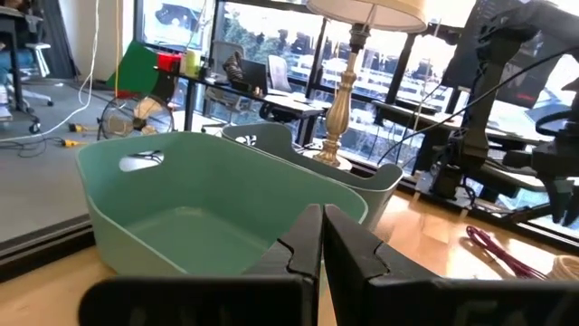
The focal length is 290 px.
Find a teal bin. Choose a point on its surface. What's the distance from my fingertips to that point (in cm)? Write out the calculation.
Where the fingertips would meet: at (319, 217), depth ≈ 11.0 cm
Teal bin: at (194, 204), depth ≈ 44.7 cm
Ahead = object depth − fingertip depth = 44.7 − 11.0 = 33.7 cm
Right of the fingertips ≈ -15.9 cm
Down from the fingertips ≈ 3.9 cm
Straight-line distance = √(ahead² + right² + down²) = √(33.7² + (-15.9)² + 3.9²) = 37.5 cm
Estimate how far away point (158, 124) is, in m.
2.663
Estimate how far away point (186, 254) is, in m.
0.357
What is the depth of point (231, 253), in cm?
37.9
